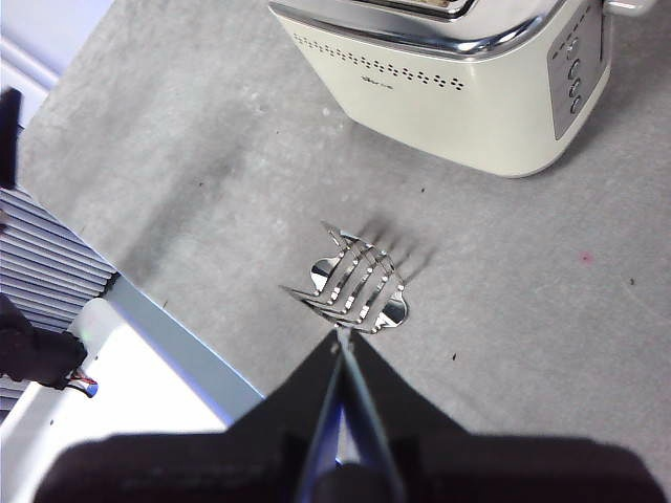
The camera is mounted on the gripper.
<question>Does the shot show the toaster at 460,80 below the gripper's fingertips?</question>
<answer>no</answer>
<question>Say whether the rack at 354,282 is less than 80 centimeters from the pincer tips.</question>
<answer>yes</answer>
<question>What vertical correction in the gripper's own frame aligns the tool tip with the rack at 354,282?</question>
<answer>down 12.8 centimeters</answer>
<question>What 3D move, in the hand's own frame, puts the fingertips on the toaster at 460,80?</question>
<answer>right 7.6 centimeters, up 6.4 centimeters, forward 22.4 centimeters</answer>
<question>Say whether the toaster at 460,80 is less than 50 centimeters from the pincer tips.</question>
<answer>yes</answer>
